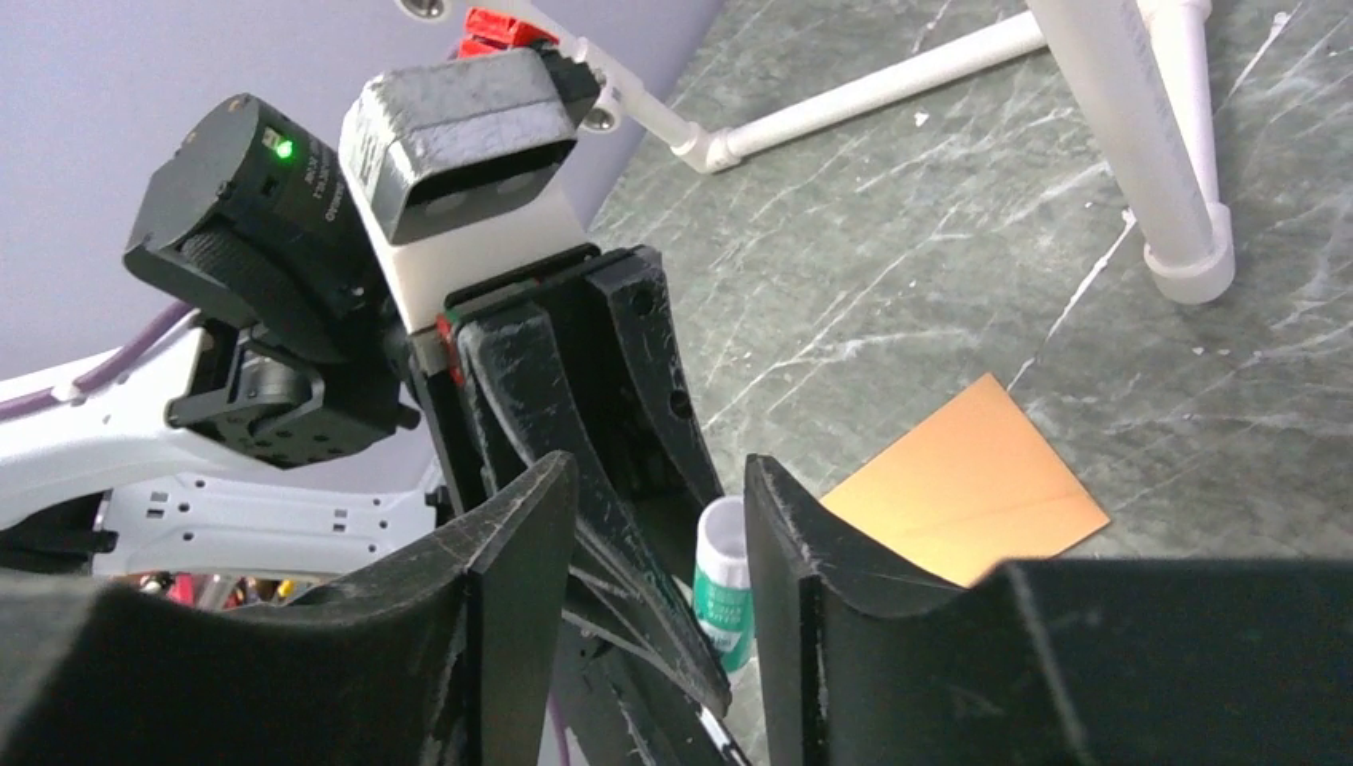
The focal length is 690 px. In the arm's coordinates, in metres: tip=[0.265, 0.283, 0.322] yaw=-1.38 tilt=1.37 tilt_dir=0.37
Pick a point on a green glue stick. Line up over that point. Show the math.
Green glue stick: at (720, 599)
Where the gripper would land: (1078, 599)
Offset right in the picture ~ -0.017 m
Offset up in the picture ~ -0.022 m
Picture right, in the arm's axes = (cos(yaw), sin(yaw)) = (cos(-1.38), sin(-1.38)) = (0.190, -0.982)
Picture up, in the arm's axes = (-sin(yaw), cos(yaw)) = (0.982, 0.190)
Move = offset right * picture right + offset up * picture up = -0.017 * (0.190, -0.982) + (-0.022) * (0.982, 0.190) = (-0.025, 0.013) m
New position = tip + move = (0.265, 0.283) + (-0.025, 0.013) = (0.240, 0.296) m
Distance to move = sqrt((-0.025)**2 + 0.013**2) = 0.028 m
Lined up already (within 0.02 m)? 0.028 >= 0.02, so no
